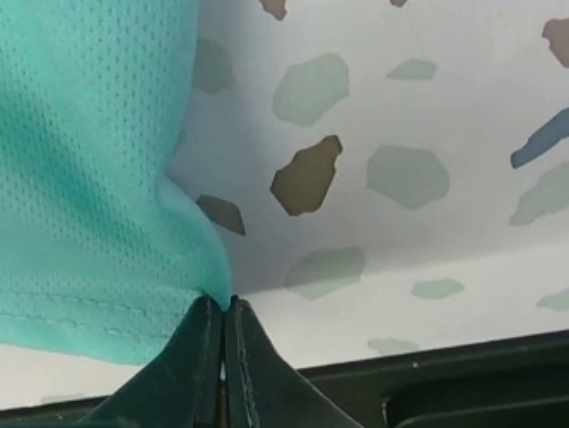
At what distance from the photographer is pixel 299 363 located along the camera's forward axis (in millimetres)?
177

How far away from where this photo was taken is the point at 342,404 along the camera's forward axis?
7.31 inches

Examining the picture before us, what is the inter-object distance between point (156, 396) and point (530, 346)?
0.117 metres

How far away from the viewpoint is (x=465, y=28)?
0.116 m

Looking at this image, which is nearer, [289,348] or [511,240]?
[511,240]

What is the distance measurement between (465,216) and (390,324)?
0.123ft

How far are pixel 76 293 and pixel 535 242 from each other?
10.1 centimetres

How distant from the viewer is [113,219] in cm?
12.9

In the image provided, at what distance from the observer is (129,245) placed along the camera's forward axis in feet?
0.440

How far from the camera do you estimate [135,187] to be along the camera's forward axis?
4.75 inches

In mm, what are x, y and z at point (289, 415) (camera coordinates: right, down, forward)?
(1, 25, 83)

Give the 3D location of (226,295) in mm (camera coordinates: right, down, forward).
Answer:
(-13, 18, 146)

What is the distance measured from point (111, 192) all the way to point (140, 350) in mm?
45

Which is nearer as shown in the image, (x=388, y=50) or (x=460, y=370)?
(x=388, y=50)

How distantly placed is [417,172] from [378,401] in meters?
0.078

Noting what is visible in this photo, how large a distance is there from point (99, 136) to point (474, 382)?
0.122 metres

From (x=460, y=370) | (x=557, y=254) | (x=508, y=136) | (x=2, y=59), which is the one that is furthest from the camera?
(x=460, y=370)

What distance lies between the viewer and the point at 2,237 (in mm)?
133

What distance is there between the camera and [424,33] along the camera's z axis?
0.116 metres

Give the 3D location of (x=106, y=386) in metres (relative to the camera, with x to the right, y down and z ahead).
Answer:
(-0.049, 0.047, 0.181)

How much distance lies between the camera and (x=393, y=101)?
0.125 m

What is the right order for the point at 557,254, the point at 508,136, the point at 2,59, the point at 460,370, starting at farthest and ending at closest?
the point at 460,370 → the point at 557,254 → the point at 508,136 → the point at 2,59

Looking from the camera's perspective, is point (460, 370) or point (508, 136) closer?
point (508, 136)
